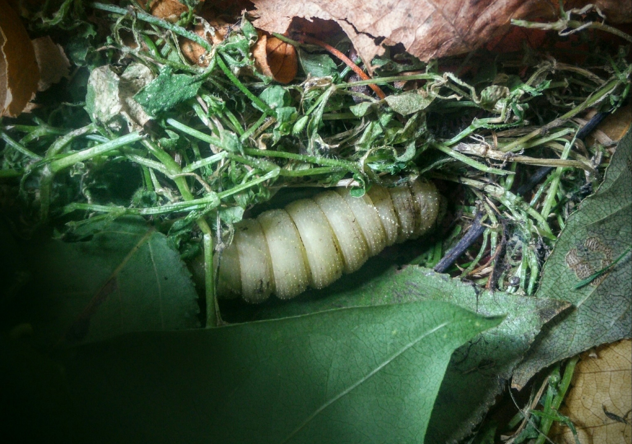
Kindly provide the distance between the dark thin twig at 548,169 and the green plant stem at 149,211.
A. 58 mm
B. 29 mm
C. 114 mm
A. 58 mm
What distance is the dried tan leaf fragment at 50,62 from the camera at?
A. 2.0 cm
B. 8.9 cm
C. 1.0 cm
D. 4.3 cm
B. 8.9 cm
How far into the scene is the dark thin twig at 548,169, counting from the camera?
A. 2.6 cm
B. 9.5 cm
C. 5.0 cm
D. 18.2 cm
B. 9.5 cm
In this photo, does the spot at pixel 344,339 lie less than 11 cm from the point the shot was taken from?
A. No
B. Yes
B. Yes
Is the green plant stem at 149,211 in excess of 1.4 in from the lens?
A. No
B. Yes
B. Yes
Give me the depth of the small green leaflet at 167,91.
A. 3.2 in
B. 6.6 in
A. 3.2 in
